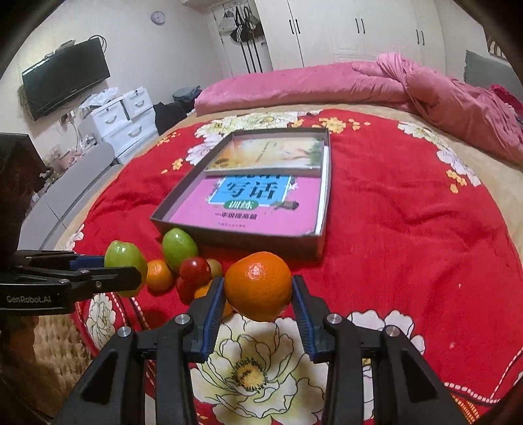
[request] Which is closer: the green apple at x=178, y=245, the small orange at x=258, y=282?
[reply] The small orange
